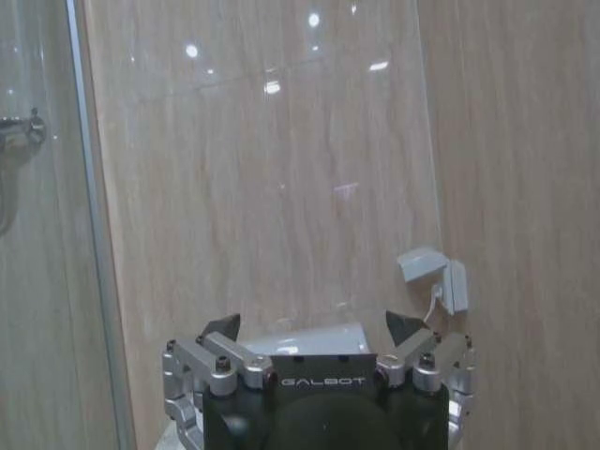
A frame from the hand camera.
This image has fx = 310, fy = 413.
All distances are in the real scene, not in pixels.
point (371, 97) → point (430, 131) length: 199 millimeters
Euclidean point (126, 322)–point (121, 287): 94 millimeters
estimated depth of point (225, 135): 958 millimeters
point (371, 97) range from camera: 926 millimeters
